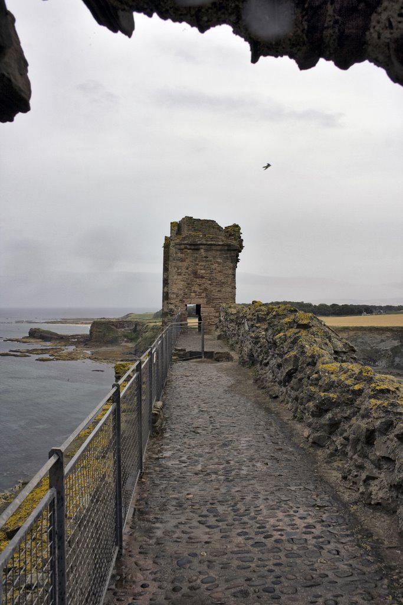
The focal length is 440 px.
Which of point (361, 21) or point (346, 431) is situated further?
point (346, 431)

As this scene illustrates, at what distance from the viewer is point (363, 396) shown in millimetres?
5812

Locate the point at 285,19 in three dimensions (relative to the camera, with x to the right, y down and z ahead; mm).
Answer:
(916, -3086, 4812)

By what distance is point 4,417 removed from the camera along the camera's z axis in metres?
27.0

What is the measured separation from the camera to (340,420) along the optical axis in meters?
6.35

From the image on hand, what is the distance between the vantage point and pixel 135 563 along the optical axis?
3873 mm

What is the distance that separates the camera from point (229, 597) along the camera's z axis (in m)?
3.44

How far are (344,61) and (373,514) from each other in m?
5.01

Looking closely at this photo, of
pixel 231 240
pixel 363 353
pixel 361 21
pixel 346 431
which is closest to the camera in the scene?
pixel 361 21

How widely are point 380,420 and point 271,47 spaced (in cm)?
442

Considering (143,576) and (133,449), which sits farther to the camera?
(133,449)

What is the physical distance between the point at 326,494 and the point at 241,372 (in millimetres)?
8205

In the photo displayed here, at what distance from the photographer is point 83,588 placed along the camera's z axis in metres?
2.89

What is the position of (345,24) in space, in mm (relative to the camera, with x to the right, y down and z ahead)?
(1549, -2987, 4738)

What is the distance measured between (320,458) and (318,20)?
555 centimetres

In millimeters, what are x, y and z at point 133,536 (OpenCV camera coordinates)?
(-678, 2312, 4363)

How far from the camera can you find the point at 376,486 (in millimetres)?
4848

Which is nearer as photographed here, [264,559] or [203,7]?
[264,559]

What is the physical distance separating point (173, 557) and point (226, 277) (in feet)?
74.7

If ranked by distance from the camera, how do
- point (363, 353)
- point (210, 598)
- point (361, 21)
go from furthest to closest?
point (363, 353) → point (361, 21) → point (210, 598)

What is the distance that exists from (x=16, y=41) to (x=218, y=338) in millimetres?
19423

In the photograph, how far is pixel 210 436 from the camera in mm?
7555

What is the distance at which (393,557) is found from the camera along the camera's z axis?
3922 mm
